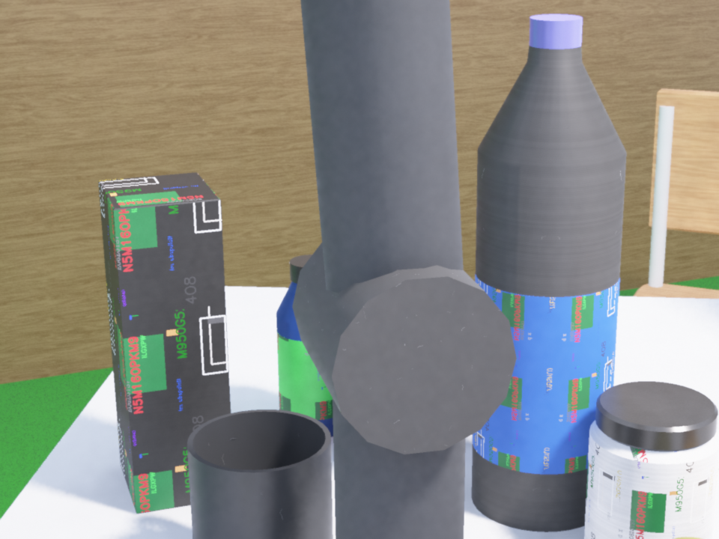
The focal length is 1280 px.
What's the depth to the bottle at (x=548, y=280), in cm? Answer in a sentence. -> Seen from the camera, the bottle at (x=548, y=280) lies at a depth of 74.3cm.
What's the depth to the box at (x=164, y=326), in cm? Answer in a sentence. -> Seen from the camera, the box at (x=164, y=326) lies at a depth of 78.9cm.
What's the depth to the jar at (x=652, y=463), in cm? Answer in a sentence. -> Seen from the camera, the jar at (x=652, y=463) lies at a depth of 71.1cm.
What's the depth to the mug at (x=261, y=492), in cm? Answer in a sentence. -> Seen from the camera, the mug at (x=261, y=492) lies at a depth of 67.2cm.
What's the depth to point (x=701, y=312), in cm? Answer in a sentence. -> Seen from the camera, point (x=701, y=312) lies at a depth of 116.3cm.
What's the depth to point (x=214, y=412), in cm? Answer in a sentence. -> Seen from the camera, point (x=214, y=412) lies at a depth of 81.7cm.
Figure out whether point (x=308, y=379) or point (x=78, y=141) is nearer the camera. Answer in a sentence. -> Weighing point (x=78, y=141) against point (x=308, y=379) for camera distance, the nearer is point (x=308, y=379).
